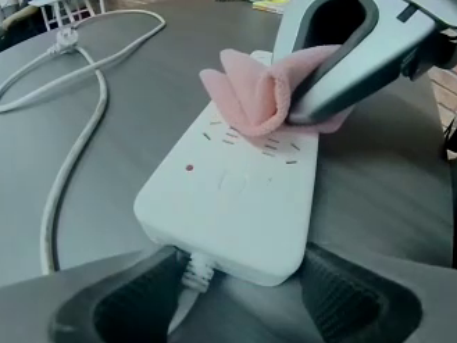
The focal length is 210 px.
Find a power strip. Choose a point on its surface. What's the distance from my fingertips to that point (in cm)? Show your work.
Where the fingertips would meet: pixel (254, 241), depth ≈ 11.0 cm
Power strip: pixel (228, 197), depth ≈ 10.1 cm
Ahead = object depth - fingertip depth = 10.1 - 11.0 = -0.9 cm
Right of the fingertips ≈ -1.4 cm
Down from the fingertips ≈ -2.7 cm
Total distance = √(ahead² + right² + down²) = √((-0.9)² + (-1.4)² + (-2.7)²) = 3.2 cm
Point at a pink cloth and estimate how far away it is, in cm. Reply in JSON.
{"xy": [264, 84], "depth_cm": 10.0}
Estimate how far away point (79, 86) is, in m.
0.213
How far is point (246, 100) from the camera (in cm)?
13.1
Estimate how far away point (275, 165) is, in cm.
11.8
